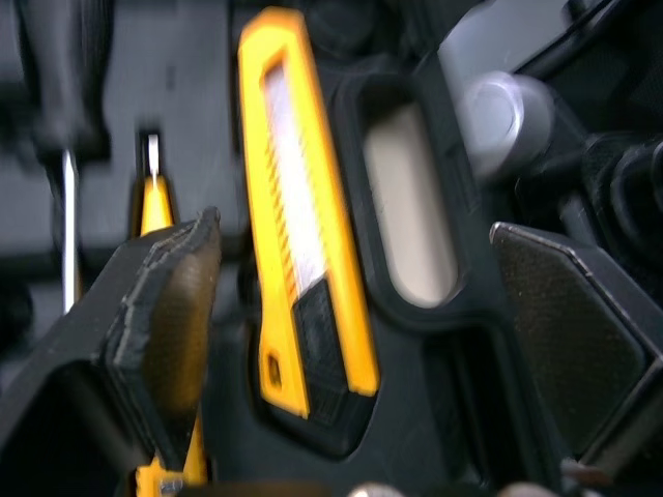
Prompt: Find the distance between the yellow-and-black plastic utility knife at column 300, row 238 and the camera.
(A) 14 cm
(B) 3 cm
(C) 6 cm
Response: A

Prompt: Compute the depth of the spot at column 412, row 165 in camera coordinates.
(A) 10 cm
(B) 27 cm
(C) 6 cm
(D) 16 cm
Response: D

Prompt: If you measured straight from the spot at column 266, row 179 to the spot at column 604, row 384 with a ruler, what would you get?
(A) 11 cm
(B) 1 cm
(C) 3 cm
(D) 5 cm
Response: A

